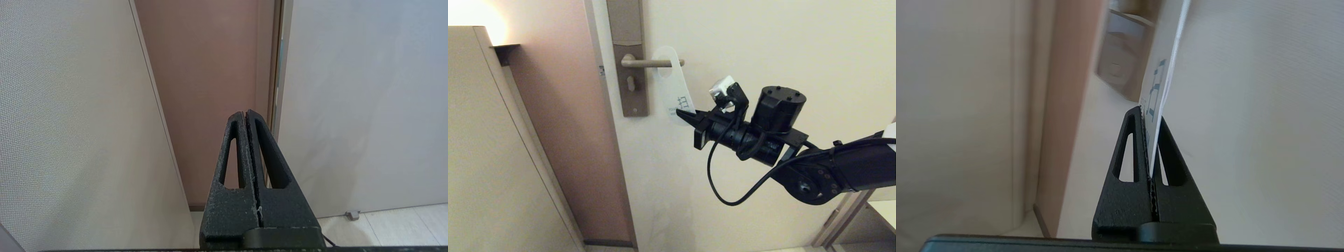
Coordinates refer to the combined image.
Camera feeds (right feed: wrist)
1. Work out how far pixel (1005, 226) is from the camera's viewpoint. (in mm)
About 774 mm.
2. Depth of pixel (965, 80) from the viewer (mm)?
About 414 mm.
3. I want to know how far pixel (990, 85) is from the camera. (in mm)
I'd estimate 445 mm.
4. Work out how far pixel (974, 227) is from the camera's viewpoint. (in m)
That's 0.687 m.
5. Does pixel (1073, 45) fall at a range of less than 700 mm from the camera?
yep
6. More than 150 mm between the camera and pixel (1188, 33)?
yep
